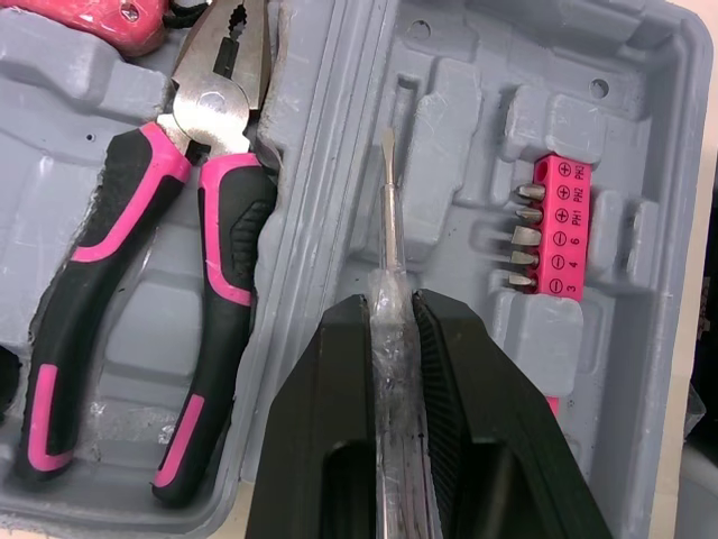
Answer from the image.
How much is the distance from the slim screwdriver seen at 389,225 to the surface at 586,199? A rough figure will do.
It comes to 8 cm.
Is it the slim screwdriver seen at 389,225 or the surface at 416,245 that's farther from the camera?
The surface at 416,245 is more distant.
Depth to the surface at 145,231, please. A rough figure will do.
Approximately 13 cm.
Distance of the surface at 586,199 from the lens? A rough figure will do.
I'd estimate 15 cm.
